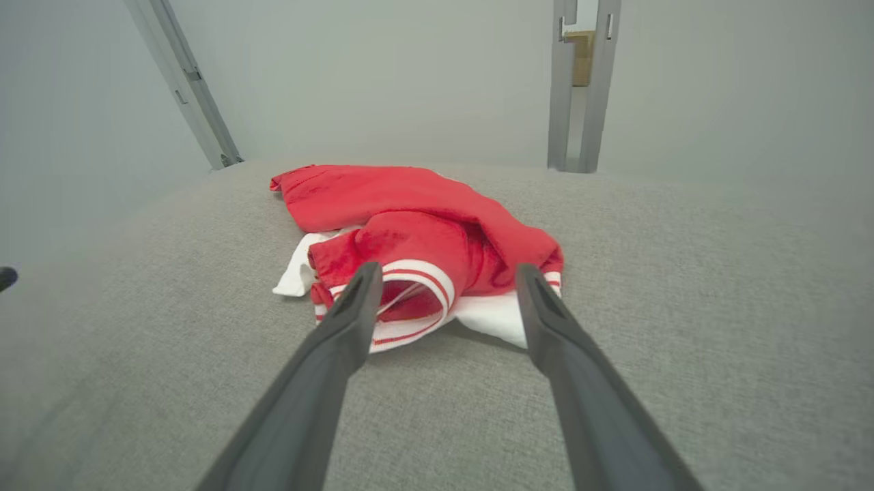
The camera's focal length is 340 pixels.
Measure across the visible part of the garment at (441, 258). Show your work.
True size ≈ 21.6 cm
Edge pixels: (292, 258), (562, 258)
Size in pixels = 562 − 292 = 270 px
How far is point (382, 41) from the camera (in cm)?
68.5
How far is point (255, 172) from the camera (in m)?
0.527
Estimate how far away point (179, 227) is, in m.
0.398
